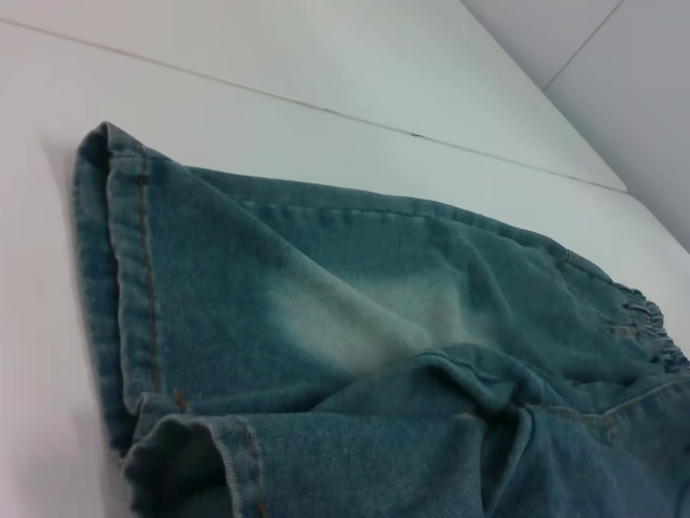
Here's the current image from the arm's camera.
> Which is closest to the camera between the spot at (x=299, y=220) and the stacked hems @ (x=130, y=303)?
The closer one is the stacked hems @ (x=130, y=303).
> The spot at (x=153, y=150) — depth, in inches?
13.1 in.
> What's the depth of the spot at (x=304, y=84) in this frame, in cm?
Depth: 54.2 cm.
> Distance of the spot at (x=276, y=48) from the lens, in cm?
I'd estimate 56.2 cm.
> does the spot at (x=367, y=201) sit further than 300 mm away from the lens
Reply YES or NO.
YES
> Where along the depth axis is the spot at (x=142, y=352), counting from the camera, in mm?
Somewhere near 263 mm.
